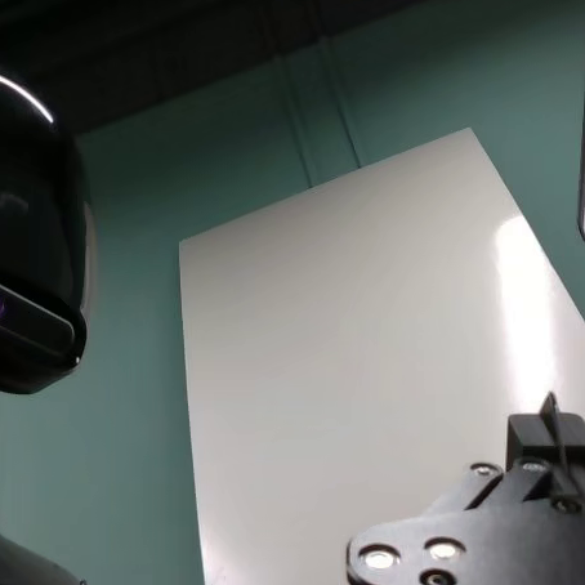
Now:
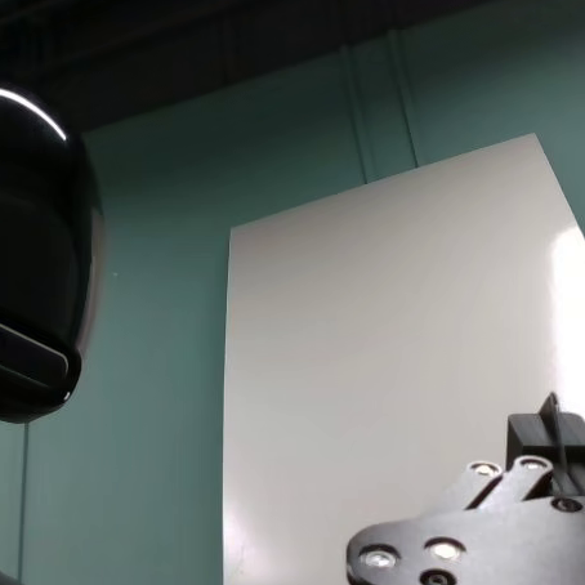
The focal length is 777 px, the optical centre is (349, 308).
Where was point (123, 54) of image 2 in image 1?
[53, 77]
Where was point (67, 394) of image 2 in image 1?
[77, 359]
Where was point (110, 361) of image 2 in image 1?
[64, 384]
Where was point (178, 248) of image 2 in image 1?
[126, 265]
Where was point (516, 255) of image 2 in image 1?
[464, 245]
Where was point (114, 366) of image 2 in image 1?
[69, 389]
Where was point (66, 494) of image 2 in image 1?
[29, 522]
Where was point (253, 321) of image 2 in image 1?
[210, 330]
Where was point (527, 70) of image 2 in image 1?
[458, 68]
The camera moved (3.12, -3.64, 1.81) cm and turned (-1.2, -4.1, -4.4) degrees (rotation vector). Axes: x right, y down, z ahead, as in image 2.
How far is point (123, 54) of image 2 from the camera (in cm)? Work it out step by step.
Same point in image 1: (53, 77)
Lens distortion: small
With the camera's turn undone = (53, 77) rotated by (1.2, 4.1, 4.4) degrees = (132, 45)
Parallax in x = 132 - 123 = 9 px, too small to triangulate
Estimated depth ≈ 256.9 cm
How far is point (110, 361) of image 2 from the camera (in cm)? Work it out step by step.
Same point in image 1: (64, 384)
Lens distortion: small
With the camera's turn undone = (64, 384) rotated by (1.2, 4.1, 4.4) degrees = (122, 347)
Parallax in y = 347 - 361 = -14 px
Pixels from centre = 347 - 308 = 39 px
Depth = (focal length × move down - pixels from centre × move ahead) / parallax = (777 × (-3.64) - 39 × 1.81) / (-14) = (-2828.28 - 70.59) / (-14) = -2898.87 / (-14) = 207.1 cm
